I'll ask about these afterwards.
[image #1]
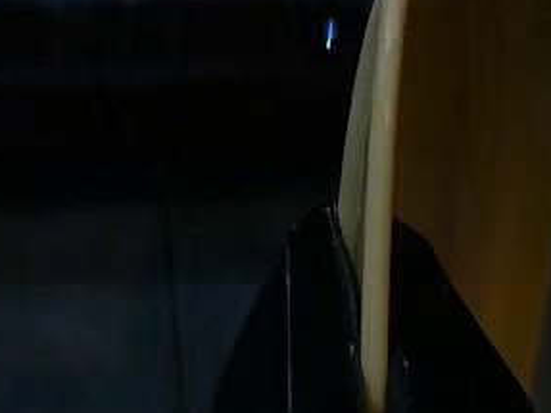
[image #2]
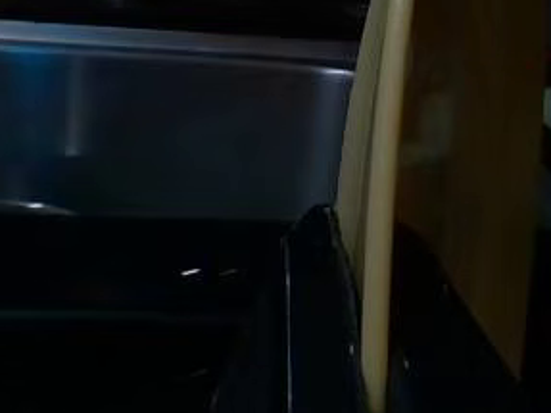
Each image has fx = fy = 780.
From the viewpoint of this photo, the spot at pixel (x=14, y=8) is 68.1 cm away.
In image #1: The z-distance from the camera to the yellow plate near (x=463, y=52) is 17.0 cm.
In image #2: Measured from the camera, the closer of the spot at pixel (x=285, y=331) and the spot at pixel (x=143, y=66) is the spot at pixel (x=285, y=331).
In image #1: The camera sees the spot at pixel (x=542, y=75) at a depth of 20.1 cm.
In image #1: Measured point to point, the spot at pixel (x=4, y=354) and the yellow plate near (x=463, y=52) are 26.4 cm apart.
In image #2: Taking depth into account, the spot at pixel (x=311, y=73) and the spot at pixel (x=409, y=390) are 64.2 cm apart.
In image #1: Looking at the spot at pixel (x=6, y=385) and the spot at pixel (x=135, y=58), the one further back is the spot at pixel (x=6, y=385).
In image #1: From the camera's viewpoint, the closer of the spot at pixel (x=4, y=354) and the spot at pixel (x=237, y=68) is the spot at pixel (x=237, y=68).
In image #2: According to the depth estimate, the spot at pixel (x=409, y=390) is 7.0 cm from the camera.
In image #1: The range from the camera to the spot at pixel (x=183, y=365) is 36.9 cm.
